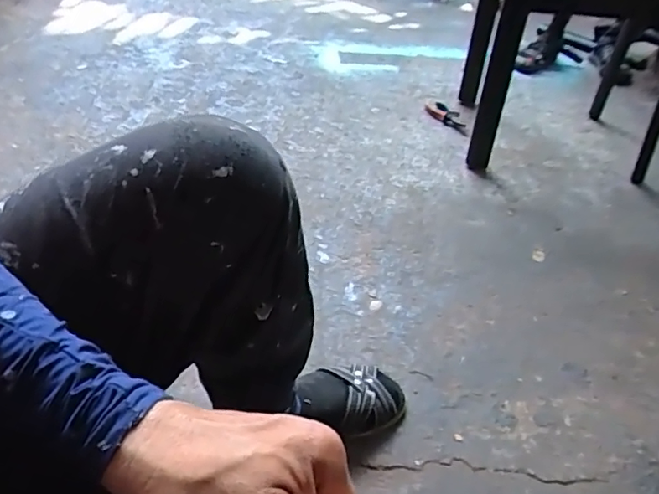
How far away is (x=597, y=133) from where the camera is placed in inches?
55.85

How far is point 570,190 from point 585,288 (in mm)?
314

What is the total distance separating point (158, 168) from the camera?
1.073 feet

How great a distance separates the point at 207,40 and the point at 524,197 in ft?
4.050

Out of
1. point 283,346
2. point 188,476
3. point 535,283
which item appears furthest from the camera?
point 535,283

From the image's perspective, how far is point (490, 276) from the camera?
97.6 centimetres

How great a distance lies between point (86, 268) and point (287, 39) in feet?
5.525

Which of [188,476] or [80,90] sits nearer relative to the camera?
[188,476]

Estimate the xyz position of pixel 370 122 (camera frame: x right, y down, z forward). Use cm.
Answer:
(10.6, -32.5, 140.0)

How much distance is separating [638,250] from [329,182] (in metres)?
0.636

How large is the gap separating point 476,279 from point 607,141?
2.271 ft

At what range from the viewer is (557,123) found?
147.2 cm

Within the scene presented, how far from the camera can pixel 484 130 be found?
4.203ft

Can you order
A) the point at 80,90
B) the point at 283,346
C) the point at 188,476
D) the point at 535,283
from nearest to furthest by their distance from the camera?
the point at 188,476
the point at 283,346
the point at 535,283
the point at 80,90

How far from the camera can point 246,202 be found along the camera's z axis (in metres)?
0.341

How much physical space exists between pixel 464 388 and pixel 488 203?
485mm

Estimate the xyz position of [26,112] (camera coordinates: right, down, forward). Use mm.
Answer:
(-779, -346, 1377)

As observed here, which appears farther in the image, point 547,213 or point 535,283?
point 547,213

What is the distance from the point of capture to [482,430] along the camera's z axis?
2.435 ft

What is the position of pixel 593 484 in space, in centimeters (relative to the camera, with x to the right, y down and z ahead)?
(34.0, 30.7, 69.2)

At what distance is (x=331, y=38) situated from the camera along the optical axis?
1.923m

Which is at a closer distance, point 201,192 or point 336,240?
point 201,192

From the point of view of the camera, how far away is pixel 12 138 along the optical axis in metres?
1.282
